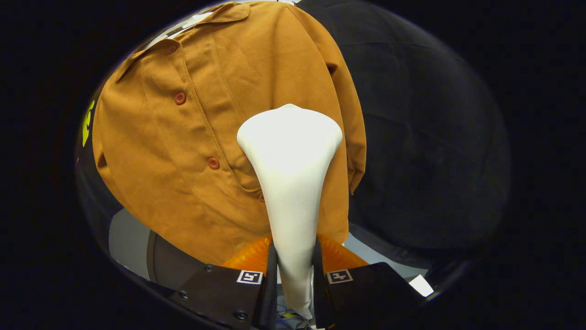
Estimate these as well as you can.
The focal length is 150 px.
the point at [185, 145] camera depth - 5.1in.
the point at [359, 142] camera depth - 9.2in.
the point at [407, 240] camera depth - 23.4in.
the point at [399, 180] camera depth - 21.5in.
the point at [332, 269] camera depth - 2.9in.
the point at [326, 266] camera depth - 3.1in.
